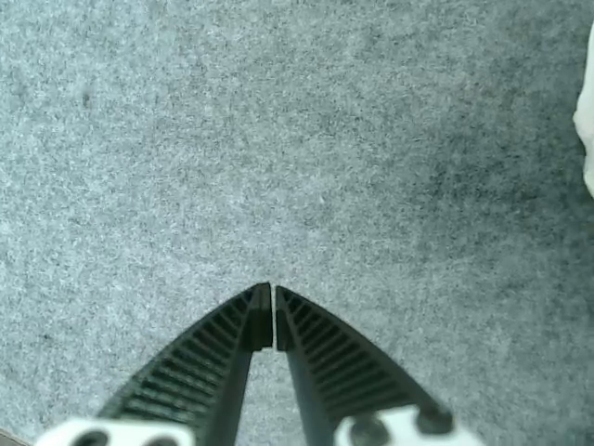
- What's the distance from my viewpoint to the surface at x=430, y=376 in centimeters? Return JSON.
- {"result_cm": 22}
- Kindly provide the distance between the white shirt at x=587, y=122 and the surface at x=482, y=251. Give it in centimeters. Return JSON.
- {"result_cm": 8}
- Tell me if the surface at x=137, y=331 is farther away than the surface at x=482, y=251. Return JSON.
- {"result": true}
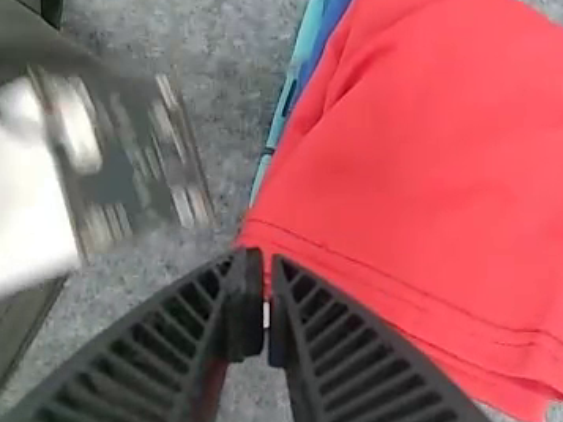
- What's the distance from my viewpoint to the blue shirt at x=320, y=11 in centimeters? Return JSON.
- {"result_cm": 33}
- Kindly provide the distance between the red shirt at x=470, y=170 and the blue shirt at x=320, y=11. Give it in centimeters. Return JSON.
- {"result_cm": 11}
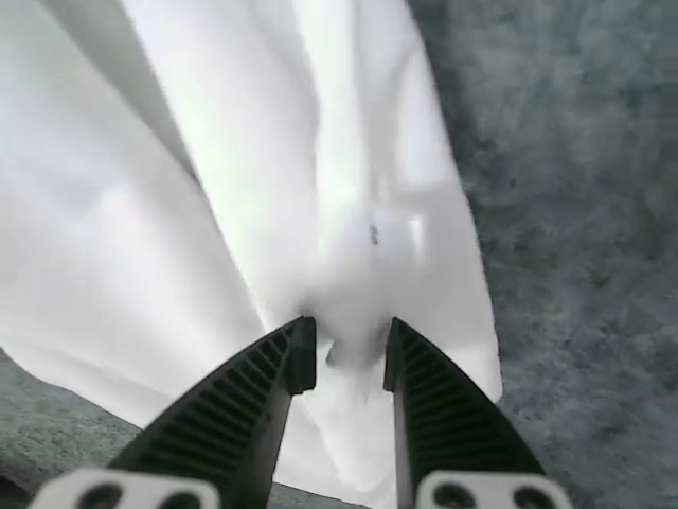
- What's the distance from my viewpoint to the surface at x=512, y=54 in centimeters? Return JSON.
- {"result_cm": 10}
- Kindly provide the distance between the surface at x=165, y=95 and the surface at x=444, y=336. Give it in centimeters. Return JSON.
- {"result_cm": 9}
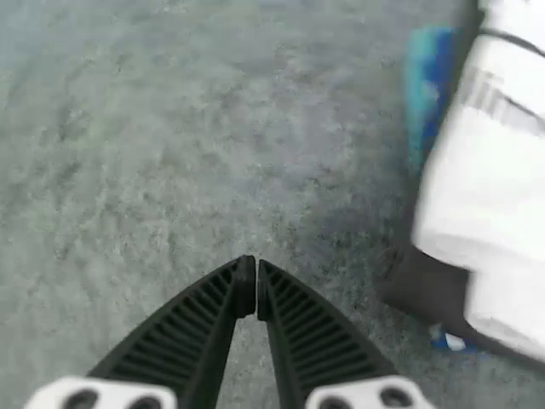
- What's the distance from my viewpoint to the surface at x=385, y=207 in centimeters? Return JSON.
- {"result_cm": 21}
- Kindly provide the distance between the surface at x=152, y=63 and the blue shirt at x=426, y=77. Give it in centimeters. Return JSON.
- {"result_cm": 16}
